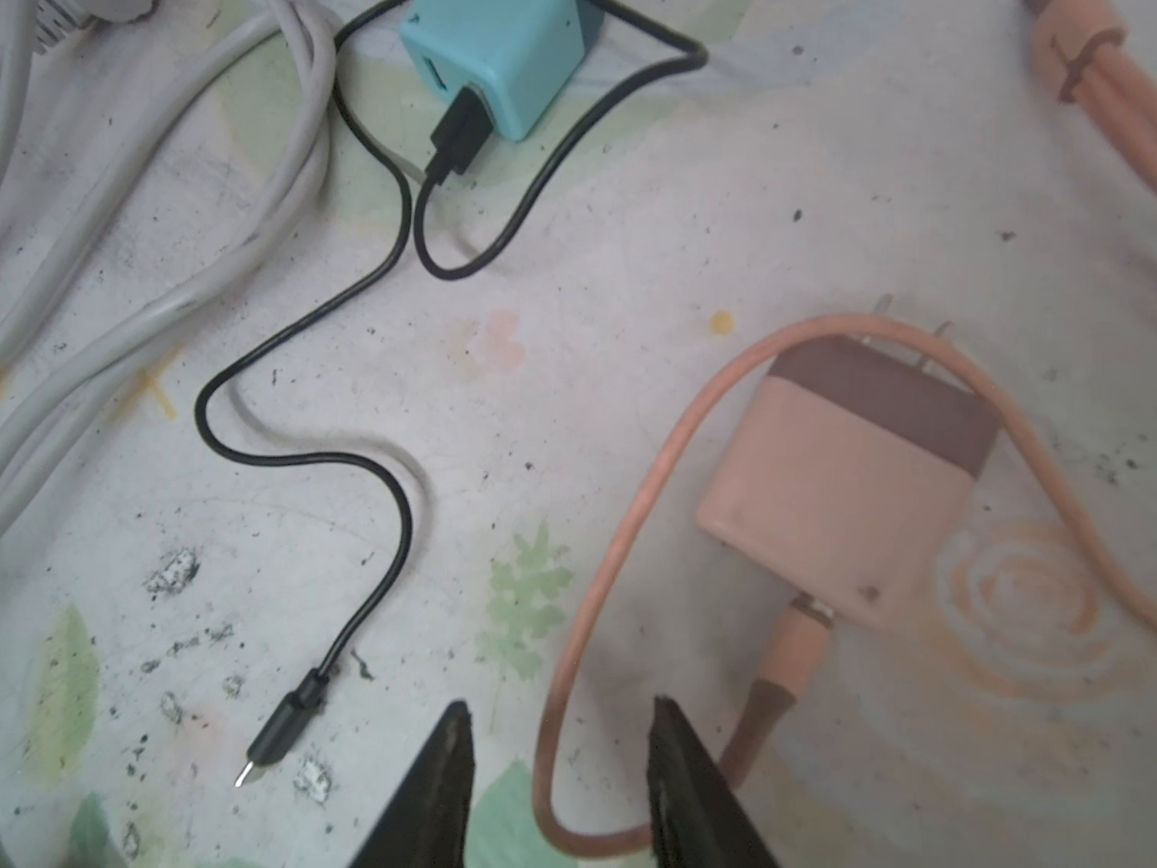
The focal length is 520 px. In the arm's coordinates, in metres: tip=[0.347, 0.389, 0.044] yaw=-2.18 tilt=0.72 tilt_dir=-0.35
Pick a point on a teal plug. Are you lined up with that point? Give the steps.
Teal plug: pixel (500, 31)
Spot straight below the gripper: (582, 688)
Offset right in the image ~ -0.015 m
Offset up in the image ~ 0.155 m
Image right, in the arm's axes = (cos(yaw), sin(yaw)) = (cos(-2.18), sin(-2.18)) = (-0.572, -0.820)
Image up, in the arm's axes = (-sin(yaw), cos(yaw)) = (0.820, -0.572)
Move = offset right * image right + offset up * image up = -0.015 * (-0.572, -0.820) + 0.155 * (0.820, -0.572) = (0.136, -0.076) m
New position = tip + move = (0.347, 0.389) + (0.136, -0.076) = (0.483, 0.313) m
Distance to move = sqrt(0.136**2 + (-0.076)**2) = 0.156 m
Lined up (within 0.02 m)? 0.156 >= 0.02, so no
